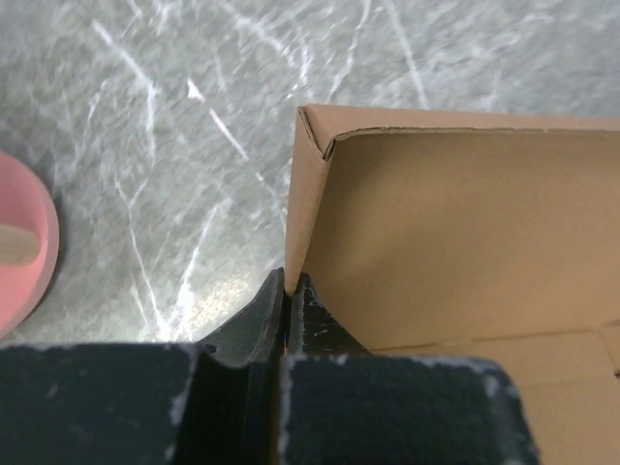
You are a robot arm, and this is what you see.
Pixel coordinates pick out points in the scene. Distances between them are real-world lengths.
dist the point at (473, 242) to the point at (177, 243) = 25 cm
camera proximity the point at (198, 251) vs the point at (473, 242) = the point at (473, 242)
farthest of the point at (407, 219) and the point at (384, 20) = the point at (384, 20)
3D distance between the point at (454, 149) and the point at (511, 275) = 8 cm
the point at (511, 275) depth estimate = 18 cm
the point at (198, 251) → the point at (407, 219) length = 23 cm
